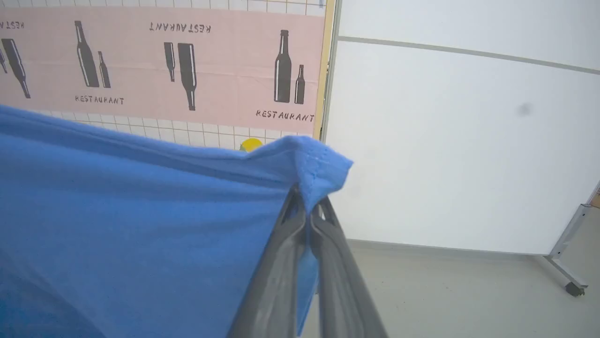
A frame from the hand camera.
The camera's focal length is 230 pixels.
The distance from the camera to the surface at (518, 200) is 830 mm.
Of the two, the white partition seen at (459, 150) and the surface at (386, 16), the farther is the white partition seen at (459, 150).
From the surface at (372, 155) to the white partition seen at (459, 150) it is 291 mm.
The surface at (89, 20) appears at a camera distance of 557 mm.
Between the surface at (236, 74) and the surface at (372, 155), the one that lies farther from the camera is the surface at (372, 155).
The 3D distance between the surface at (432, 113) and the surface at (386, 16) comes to 324 mm.
